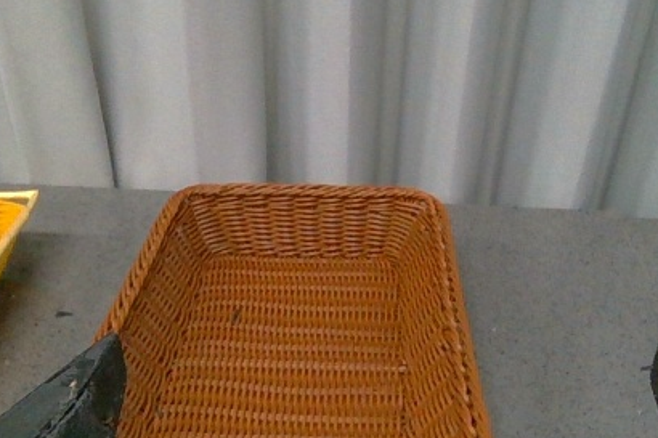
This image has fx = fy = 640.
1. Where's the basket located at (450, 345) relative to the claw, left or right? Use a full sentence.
For alignment with the basket located at (450, 345), the direction of travel is right.
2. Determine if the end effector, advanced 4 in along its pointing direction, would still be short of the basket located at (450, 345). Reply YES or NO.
YES.
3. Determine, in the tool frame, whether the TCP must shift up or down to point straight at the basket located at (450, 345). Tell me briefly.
You'd move down.
